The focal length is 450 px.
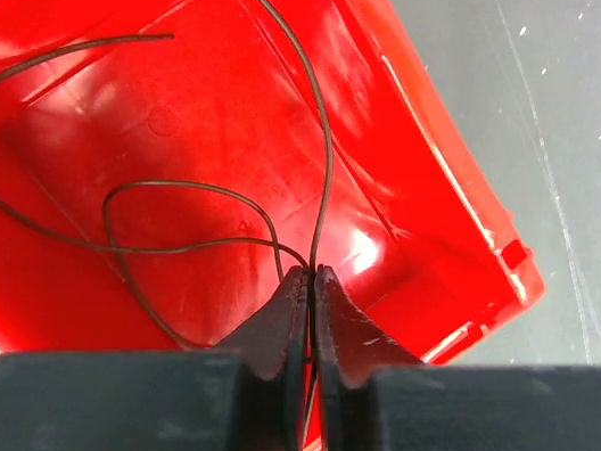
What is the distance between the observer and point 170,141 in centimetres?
17.0

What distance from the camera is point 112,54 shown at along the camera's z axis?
160 mm

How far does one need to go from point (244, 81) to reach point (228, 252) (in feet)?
0.221

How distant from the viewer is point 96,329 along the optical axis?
0.499 feet

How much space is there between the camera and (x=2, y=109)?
0.518ft

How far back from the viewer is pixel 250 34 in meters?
0.167

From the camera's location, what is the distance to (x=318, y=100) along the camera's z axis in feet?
0.557

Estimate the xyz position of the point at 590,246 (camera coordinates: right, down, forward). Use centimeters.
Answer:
(14.6, 1.1, 22.0)

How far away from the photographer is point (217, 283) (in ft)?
0.602

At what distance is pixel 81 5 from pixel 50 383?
0.152 meters

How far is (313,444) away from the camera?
0.498 feet

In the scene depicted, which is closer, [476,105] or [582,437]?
[582,437]

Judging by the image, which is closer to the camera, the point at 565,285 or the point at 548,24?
the point at 548,24

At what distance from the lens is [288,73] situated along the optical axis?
172mm

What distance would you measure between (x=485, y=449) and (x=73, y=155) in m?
0.172

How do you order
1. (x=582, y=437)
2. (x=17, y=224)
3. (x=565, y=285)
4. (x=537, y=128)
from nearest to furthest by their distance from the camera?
(x=582, y=437) → (x=17, y=224) → (x=537, y=128) → (x=565, y=285)

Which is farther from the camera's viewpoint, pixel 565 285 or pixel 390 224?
pixel 565 285

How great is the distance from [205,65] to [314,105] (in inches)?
1.72

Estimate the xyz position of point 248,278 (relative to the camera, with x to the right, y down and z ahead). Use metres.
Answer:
(-0.021, 0.022, 0.185)

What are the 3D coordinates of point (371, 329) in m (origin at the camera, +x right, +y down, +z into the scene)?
(0.015, 0.021, 0.091)

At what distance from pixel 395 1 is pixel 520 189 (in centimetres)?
10.2

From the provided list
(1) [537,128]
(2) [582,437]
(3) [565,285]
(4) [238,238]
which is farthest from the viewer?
(3) [565,285]

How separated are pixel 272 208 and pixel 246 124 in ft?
0.114
